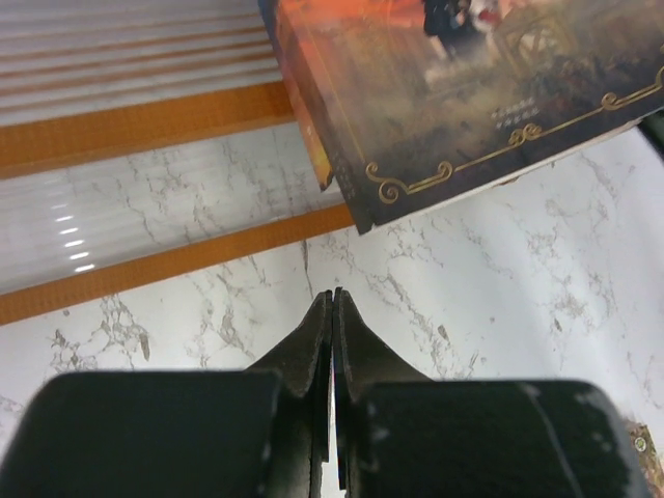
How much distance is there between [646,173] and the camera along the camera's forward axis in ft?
1.552

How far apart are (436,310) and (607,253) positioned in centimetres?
21.8

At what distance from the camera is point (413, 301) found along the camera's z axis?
37.0 centimetres

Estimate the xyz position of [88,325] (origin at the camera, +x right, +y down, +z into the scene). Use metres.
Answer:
(-0.187, 0.056, 0.301)

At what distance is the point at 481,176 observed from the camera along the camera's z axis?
159 mm

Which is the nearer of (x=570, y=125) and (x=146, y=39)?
(x=570, y=125)

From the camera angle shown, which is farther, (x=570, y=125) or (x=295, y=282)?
(x=295, y=282)

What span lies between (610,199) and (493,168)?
1.254ft

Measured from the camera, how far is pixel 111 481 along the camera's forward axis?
0.029 metres

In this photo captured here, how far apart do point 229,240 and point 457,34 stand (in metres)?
0.216

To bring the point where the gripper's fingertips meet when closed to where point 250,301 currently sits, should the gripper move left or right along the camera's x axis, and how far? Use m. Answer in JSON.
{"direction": "left", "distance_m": 0.070}

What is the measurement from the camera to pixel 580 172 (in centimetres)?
44.7

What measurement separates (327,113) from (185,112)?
0.243 ft

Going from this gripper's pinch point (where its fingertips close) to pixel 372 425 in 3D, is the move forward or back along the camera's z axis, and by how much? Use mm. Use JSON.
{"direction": "back", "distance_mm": 114}

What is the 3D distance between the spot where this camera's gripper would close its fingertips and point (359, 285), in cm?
21.2

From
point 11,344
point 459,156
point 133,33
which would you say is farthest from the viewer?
point 133,33

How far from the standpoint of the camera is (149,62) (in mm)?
344

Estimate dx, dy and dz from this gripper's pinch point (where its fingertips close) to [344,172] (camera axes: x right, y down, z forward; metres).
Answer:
(0.004, -0.049, 0.012)

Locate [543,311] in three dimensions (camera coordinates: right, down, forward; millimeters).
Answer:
(204, 61, 403)

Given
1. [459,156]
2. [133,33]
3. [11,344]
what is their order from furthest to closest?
[133,33]
[11,344]
[459,156]

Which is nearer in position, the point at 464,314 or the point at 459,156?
the point at 459,156

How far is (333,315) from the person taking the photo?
11.6 centimetres

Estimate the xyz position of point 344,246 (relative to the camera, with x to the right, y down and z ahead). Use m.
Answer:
(0.006, -0.004, 0.363)

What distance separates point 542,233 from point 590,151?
0.126m

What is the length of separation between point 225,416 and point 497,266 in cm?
40.3

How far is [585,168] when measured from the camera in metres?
0.450

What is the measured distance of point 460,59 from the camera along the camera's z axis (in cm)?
16.2
